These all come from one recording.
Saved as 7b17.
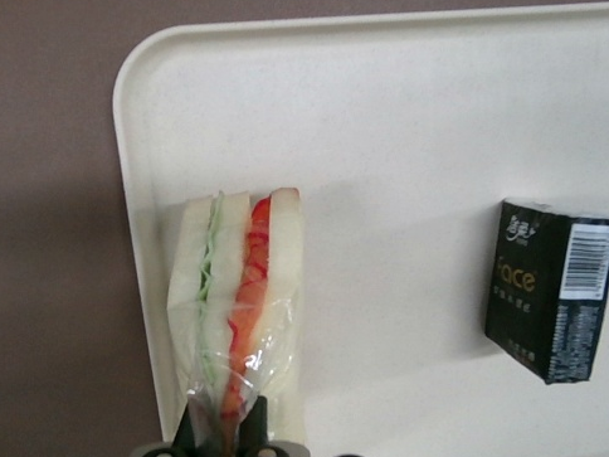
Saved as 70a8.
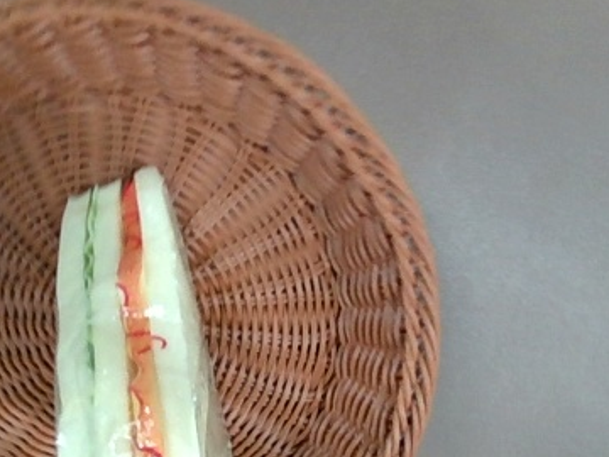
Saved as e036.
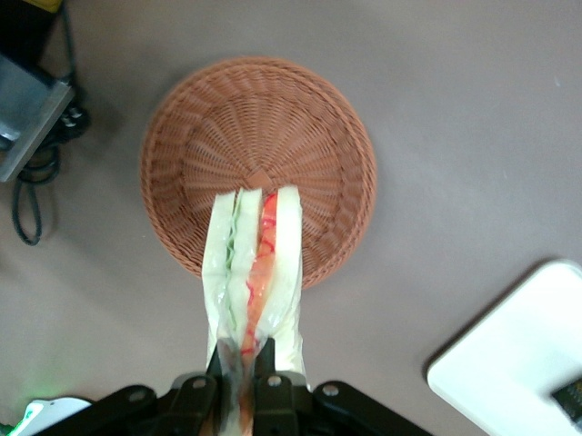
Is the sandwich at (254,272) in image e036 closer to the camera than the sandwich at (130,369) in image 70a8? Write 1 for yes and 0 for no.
1
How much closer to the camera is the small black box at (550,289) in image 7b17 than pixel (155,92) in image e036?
26.4 cm
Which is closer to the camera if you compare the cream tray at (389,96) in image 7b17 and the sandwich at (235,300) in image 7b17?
the sandwich
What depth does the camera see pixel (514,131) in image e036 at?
43.8 cm
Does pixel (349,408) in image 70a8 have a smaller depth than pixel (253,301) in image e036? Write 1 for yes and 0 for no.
0
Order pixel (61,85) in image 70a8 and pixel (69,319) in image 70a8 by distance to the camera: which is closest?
pixel (69,319) in image 70a8
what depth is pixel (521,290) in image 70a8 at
34.5 cm
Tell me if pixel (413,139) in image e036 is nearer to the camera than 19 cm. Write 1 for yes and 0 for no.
0
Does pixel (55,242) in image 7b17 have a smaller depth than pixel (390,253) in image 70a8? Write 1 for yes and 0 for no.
1
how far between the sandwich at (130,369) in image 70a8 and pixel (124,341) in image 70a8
1.2 cm
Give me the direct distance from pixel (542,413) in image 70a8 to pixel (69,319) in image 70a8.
24.6 cm
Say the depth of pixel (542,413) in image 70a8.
35.0 cm
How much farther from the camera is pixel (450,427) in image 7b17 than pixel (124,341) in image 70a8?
3.7 cm
